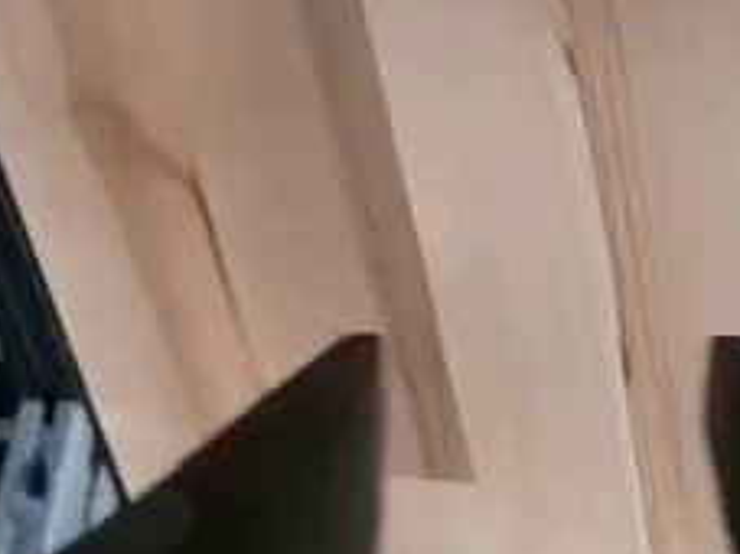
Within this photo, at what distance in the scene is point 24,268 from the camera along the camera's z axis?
248 millimetres

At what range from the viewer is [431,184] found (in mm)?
194

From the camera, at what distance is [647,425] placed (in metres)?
0.199

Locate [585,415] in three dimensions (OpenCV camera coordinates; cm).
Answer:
(4.2, 2.6, 20.3)

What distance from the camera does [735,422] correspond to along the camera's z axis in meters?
0.094

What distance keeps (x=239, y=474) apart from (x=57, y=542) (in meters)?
0.202

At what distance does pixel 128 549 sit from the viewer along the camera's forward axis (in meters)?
0.066

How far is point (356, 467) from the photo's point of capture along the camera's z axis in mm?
87

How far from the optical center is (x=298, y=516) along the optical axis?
0.230 feet

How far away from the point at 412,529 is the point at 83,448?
83 millimetres

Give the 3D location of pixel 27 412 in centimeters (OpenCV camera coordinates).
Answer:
(-8.1, 3.2, 26.4)

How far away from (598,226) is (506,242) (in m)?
0.018

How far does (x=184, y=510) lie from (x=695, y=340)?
0.135m

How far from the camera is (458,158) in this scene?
0.620 ft

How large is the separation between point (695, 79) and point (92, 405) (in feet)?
0.544

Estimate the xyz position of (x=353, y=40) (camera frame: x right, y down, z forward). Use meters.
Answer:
(-0.002, -0.042, 0.187)

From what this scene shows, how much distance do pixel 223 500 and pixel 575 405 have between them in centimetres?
14.1

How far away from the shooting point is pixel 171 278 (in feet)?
0.762
